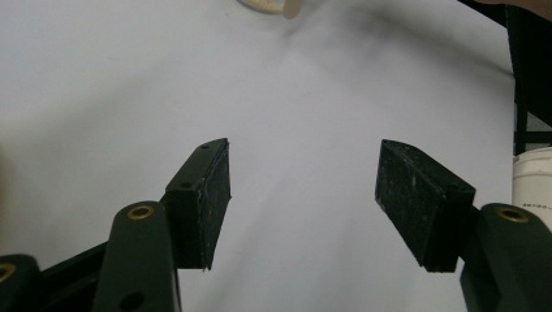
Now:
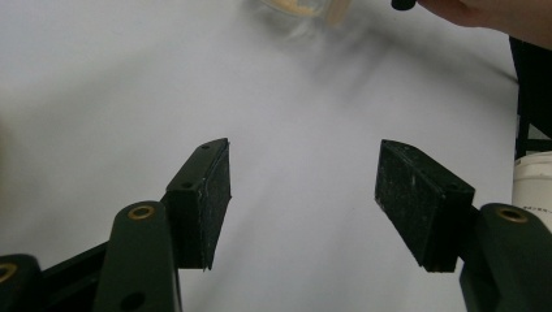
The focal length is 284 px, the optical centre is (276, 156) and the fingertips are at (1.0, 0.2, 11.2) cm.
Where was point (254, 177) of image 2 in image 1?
[254, 181]
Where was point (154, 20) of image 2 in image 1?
[150, 41]
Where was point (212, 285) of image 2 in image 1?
[221, 287]
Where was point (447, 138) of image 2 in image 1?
[444, 138]
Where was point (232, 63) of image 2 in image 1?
[230, 73]
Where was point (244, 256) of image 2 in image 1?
[248, 258]
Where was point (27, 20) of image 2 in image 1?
[27, 52]
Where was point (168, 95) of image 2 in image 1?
[166, 109]
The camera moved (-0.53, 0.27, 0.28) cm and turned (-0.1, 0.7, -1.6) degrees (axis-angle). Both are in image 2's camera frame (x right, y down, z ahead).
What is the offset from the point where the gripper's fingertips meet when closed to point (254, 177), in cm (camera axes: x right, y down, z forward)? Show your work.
Match in image 1: (254, 181)
Lens distortion: small
With the camera's turn undone = (254, 181) rotated by (0.1, -0.7, 1.6) degrees = (250, 180)
Shift in x = 250 − 254 = -4 px, too small to triangulate
Depth by eye ≈ 19.5 cm
Right of the camera = (x − centre x) × depth ÷ focal length = (254 − 276) × 19.5 ÷ 284 = -1.5 cm
Down from the camera = (y − centre y) × depth ÷ focal length = (177 − 156) × 19.5 ÷ 284 = 1.4 cm
From the fingertips = (right, down, depth) − fingertips = (-1.5, 1.4, 19.5) − (1.0, 0.2, 11.2) = (-2.5, 1.2, 8.3) cm
Between the fingers? no
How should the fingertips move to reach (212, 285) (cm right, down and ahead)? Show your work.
Match in image 1: (221, 287)
Lens distortion: small
With the camera's turn undone = (221, 287) rotated by (0.1, -0.7, 1.6) degrees = (214, 285)
Shift in x = 214 − 212 = 2 px, too small to triangulate
Depth by eye ≈ 15.8 cm
Right of the camera = (x − centre x) × depth ÷ focal length = (212 − 276) × 15.8 ÷ 284 = -3.6 cm
Down from the camera = (y − centre y) × depth ÷ focal length = (285 − 156) × 15.8 ÷ 284 = 7.2 cm
From the fingertips = (right, down, depth) − fingertips = (-3.6, 7.2, 15.8) − (1.0, 0.2, 11.2) = (-4.6, 7.0, 4.6) cm
Between the fingers? no
